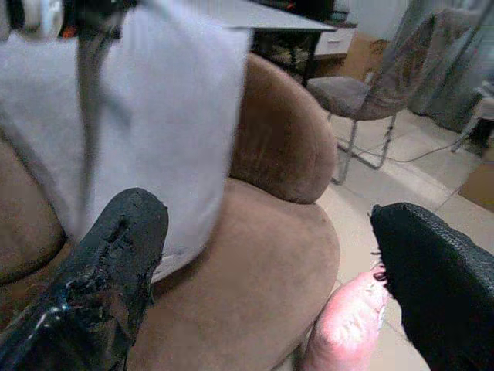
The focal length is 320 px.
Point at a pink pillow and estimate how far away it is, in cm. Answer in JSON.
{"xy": [343, 328], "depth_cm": 59.4}
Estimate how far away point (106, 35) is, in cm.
33.6
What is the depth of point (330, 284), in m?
0.68
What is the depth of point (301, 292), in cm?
62.3
